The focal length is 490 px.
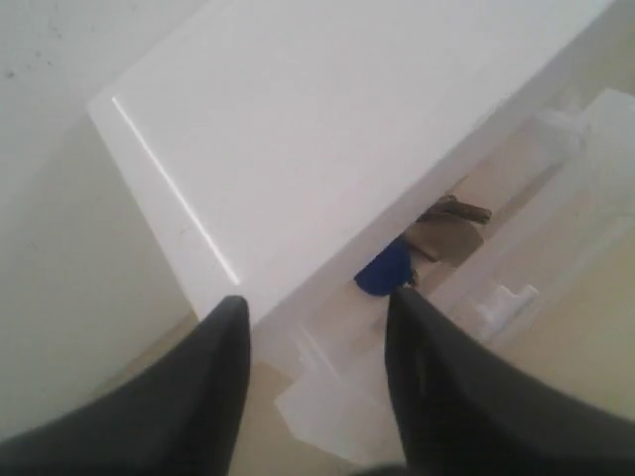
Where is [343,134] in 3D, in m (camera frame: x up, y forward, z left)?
(0.039, 0.233, -0.013)

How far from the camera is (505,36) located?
22.1 cm

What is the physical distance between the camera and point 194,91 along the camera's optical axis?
1.039 feet

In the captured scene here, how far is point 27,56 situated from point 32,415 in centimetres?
35.3

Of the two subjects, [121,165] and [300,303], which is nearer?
[300,303]

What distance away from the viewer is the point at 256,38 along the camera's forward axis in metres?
0.323

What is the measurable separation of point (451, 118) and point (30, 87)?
271mm

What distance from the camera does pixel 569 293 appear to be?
0.372 metres

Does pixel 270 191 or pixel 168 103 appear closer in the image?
pixel 270 191

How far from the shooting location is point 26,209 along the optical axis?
36.4 cm

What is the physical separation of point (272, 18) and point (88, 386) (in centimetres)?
39.9

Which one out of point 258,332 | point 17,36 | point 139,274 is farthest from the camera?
point 139,274

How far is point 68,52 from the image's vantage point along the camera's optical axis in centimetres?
32.0

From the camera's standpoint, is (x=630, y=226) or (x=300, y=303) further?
(x=630, y=226)

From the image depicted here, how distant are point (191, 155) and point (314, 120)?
0.076 m

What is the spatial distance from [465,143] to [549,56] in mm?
50

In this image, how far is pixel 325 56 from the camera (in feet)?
0.909

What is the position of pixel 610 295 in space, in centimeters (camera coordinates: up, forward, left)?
(-5.7, 35.8, -21.4)

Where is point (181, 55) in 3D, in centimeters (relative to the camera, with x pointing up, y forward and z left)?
(11.6, 35.3, 9.7)

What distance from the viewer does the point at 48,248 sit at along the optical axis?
390 millimetres

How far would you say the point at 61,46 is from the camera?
0.316m

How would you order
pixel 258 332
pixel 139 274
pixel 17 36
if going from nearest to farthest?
pixel 258 332 < pixel 17 36 < pixel 139 274

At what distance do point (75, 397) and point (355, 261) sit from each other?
42.2cm
